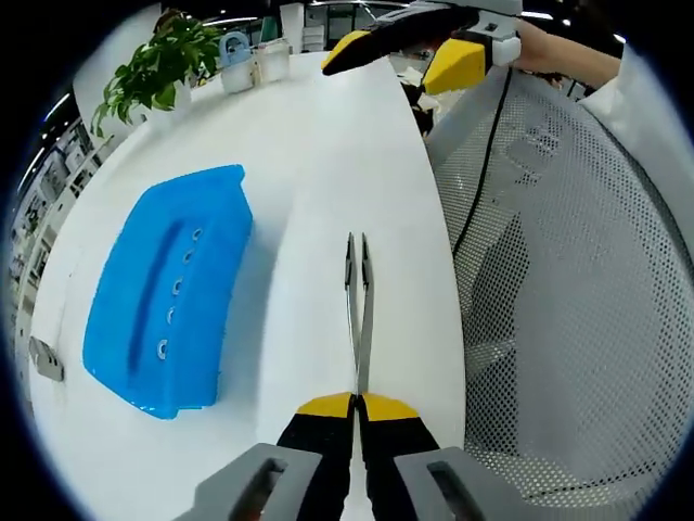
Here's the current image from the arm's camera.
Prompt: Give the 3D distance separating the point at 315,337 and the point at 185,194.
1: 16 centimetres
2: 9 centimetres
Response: 1

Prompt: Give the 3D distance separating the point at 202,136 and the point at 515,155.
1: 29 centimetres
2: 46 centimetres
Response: 2

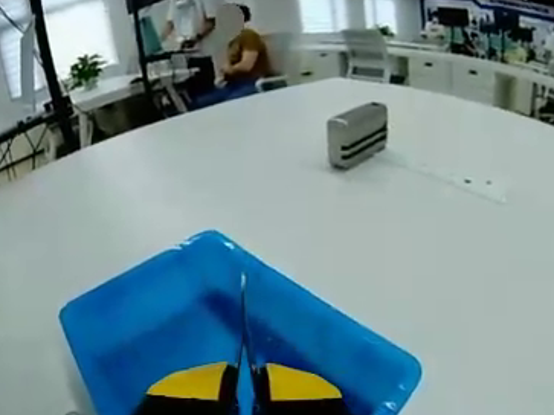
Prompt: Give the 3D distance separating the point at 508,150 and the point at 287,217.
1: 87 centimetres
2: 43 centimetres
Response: 2

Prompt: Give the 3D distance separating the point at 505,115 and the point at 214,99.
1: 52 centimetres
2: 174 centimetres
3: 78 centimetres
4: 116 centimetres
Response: 2

